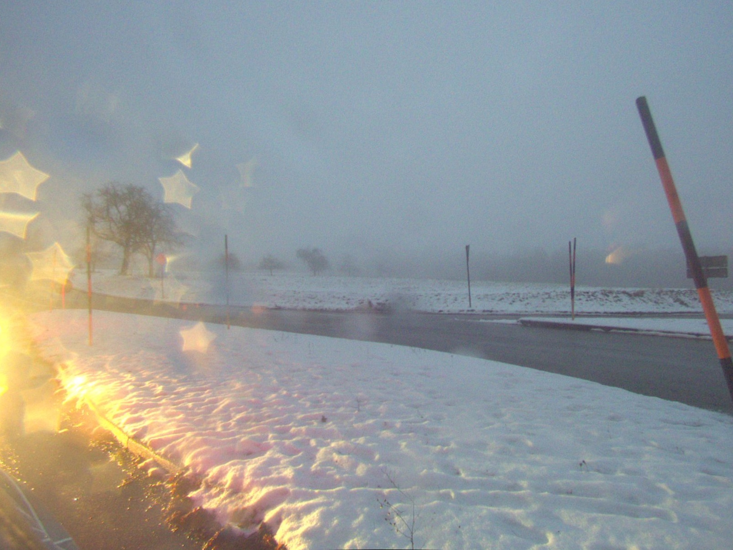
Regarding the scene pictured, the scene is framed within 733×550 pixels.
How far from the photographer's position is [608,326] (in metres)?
11.5

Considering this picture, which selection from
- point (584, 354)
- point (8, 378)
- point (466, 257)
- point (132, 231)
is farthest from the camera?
point (132, 231)

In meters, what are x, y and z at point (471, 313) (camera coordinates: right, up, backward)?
(4.53, -1.61, -19.36)

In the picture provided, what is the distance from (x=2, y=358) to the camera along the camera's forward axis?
8.80 metres

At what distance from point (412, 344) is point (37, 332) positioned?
31.3 ft

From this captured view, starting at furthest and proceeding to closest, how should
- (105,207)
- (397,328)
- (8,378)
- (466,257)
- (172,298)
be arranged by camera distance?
(105,207) > (172,298) > (466,257) > (397,328) > (8,378)

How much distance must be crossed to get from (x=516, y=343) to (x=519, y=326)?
3598 millimetres

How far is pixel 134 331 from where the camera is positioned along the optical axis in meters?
11.0

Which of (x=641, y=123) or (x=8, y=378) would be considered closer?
(x=641, y=123)

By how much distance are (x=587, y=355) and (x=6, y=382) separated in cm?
925

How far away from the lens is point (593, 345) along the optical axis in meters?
9.44

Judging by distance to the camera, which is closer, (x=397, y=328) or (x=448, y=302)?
(x=397, y=328)

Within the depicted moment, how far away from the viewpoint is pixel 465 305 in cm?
2224

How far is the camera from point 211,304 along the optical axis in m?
24.6

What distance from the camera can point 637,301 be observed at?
2557cm

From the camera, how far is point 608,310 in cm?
2056

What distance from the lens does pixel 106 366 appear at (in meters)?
7.40

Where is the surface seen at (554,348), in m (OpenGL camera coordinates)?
(3.65, -1.39, -8.72)

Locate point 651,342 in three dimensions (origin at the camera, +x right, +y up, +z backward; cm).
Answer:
(646, -149, -1004)

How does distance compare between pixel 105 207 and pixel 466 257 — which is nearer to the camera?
pixel 466 257

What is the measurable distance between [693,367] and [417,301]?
1632 centimetres

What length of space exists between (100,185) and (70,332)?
38804 millimetres

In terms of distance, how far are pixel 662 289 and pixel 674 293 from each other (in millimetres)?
2004
